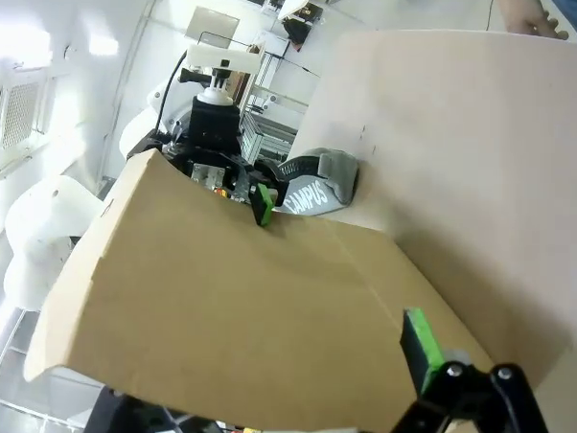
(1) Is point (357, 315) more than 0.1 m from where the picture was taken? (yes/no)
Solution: Yes
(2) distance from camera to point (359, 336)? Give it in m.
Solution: 0.2
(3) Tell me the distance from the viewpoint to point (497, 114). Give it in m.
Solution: 0.3
